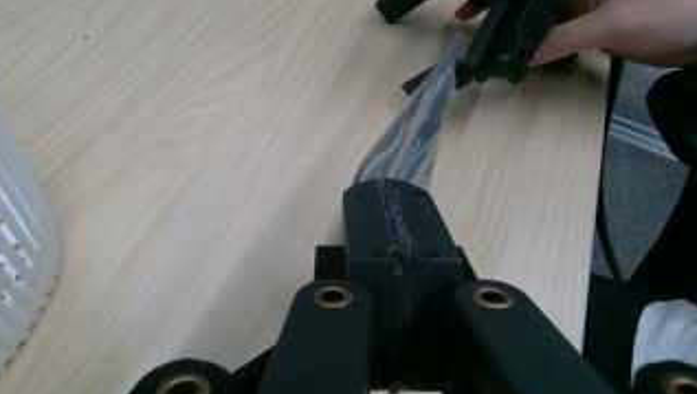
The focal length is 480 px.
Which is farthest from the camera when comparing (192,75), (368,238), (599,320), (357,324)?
(599,320)

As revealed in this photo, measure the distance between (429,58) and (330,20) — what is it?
83 mm

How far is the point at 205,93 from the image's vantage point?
1.003 feet

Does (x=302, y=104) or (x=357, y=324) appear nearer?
(x=357, y=324)

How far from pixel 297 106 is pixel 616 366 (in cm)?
27.5

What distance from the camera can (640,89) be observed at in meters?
1.45

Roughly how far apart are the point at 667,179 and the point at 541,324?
142.8cm

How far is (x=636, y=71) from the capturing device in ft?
4.92

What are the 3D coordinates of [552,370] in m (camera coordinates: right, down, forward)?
(0.024, 0.021, 0.058)

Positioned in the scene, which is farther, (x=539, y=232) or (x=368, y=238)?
(x=539, y=232)

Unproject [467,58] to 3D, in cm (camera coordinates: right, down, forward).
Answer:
(7.2, -8.4, 28.8)

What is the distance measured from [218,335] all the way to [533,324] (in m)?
0.18

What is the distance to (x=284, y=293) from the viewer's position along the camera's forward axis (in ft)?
0.77

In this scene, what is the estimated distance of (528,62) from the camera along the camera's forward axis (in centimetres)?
28.5

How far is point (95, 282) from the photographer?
22.4cm

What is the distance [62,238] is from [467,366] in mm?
230

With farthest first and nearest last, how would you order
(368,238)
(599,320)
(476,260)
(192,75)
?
(599,320)
(192,75)
(476,260)
(368,238)

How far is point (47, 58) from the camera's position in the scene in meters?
0.30

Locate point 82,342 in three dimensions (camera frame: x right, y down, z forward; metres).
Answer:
(-0.117, 0.064, 0.208)

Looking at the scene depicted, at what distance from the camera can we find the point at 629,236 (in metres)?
1.13

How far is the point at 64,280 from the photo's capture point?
22.3cm

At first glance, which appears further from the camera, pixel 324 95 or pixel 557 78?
pixel 557 78

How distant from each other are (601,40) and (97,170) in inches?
12.13
